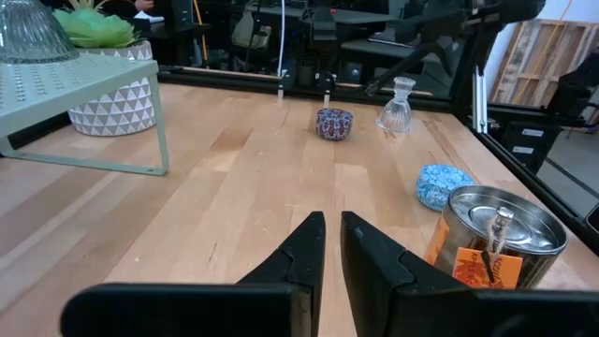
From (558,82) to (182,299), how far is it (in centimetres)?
93.8

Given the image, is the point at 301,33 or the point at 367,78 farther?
the point at 367,78

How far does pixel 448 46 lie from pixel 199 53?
2479 millimetres

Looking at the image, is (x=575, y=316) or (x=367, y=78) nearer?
(x=575, y=316)

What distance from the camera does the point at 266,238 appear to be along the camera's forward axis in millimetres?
308

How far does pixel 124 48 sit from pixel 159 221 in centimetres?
27.4

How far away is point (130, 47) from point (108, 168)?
0.592ft

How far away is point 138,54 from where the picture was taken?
449 mm

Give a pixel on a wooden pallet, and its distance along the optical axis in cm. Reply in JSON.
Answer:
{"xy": [537, 56], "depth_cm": 332.8}

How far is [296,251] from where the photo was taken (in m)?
0.073

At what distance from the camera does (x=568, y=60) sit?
3268 millimetres

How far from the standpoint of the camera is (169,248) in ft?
0.938

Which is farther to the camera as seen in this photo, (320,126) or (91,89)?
(320,126)

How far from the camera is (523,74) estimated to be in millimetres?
3405

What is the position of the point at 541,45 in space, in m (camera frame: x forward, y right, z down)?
(3.288, 2.624, -1.386)

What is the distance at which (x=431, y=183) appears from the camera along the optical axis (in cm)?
36.4

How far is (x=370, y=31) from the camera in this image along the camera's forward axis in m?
1.324

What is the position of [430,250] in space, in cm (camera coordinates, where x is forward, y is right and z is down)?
(24.9, 10.6, 6.5)
